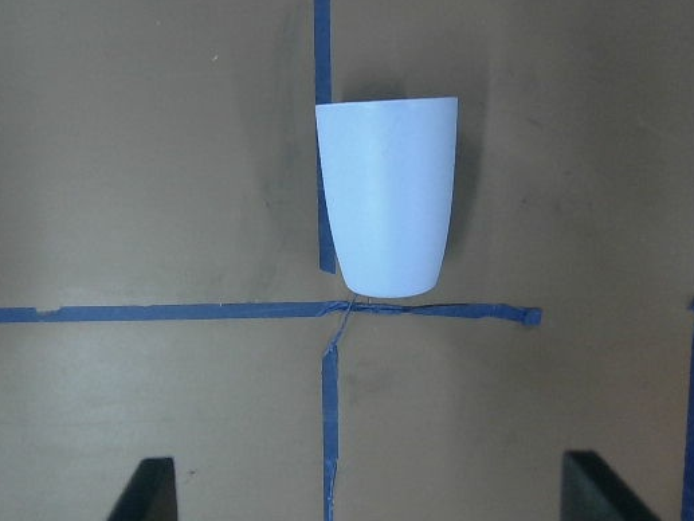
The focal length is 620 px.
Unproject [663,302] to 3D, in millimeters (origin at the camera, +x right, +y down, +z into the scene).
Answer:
(200, 27, 404)

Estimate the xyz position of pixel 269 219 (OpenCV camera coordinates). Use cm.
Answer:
(-4.9, -2.6, 39.0)

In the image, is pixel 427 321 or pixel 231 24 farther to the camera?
pixel 427 321

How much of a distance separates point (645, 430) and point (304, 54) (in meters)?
0.324

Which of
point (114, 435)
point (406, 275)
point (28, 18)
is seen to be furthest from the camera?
point (114, 435)

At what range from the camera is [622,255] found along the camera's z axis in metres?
0.399

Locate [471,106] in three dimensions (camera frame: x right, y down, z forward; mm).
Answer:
(76, -94, 384)

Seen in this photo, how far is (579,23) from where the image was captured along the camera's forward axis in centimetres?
37.8

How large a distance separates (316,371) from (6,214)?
22.1cm

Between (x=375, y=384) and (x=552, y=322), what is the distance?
0.392 ft

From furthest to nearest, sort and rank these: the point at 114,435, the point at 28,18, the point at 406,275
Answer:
the point at 114,435
the point at 28,18
the point at 406,275

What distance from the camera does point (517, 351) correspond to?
40.6 cm

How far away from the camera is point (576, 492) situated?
0.460ft

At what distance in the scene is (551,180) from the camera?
1.284 feet

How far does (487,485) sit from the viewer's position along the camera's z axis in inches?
16.48

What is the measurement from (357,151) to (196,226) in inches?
4.98

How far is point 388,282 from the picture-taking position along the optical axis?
0.339 meters

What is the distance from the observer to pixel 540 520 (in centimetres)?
42.3

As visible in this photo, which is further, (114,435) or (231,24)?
(114,435)

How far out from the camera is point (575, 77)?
38.2 cm

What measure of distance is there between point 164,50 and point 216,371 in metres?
0.204

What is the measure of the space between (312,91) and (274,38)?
0.039 meters

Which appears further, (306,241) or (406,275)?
(306,241)
